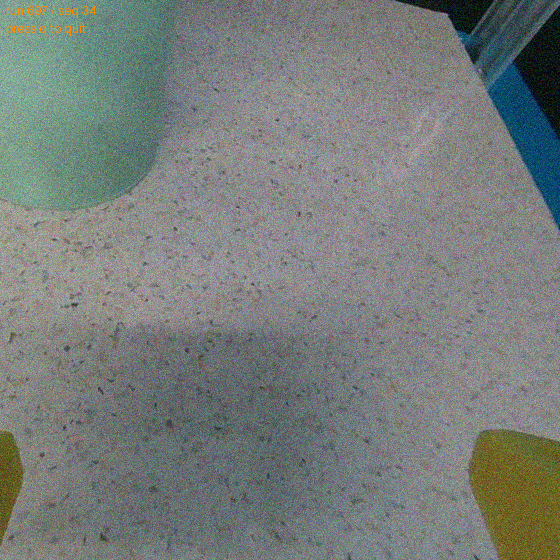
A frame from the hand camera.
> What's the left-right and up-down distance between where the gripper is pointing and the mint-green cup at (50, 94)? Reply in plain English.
I'd say 2.7 in to the left and 2.4 in up.
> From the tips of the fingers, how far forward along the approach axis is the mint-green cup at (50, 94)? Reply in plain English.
Around 4.3 in forward.
